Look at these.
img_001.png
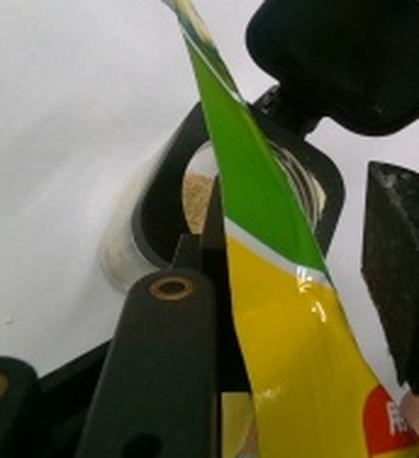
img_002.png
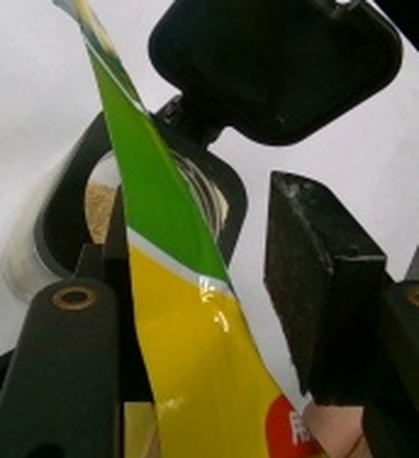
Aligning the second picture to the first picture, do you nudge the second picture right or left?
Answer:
Right
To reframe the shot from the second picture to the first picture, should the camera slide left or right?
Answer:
Left
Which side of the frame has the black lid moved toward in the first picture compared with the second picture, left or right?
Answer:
Right
